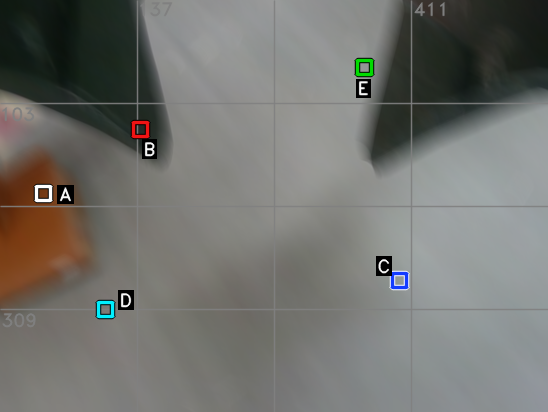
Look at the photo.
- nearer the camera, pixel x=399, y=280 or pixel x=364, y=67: Pixel x=399, y=280
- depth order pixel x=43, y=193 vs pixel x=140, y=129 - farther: Pixel x=43, y=193
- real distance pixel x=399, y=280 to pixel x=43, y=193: 224 mm
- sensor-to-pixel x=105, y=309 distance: 218 mm
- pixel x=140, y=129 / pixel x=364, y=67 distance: 194 mm
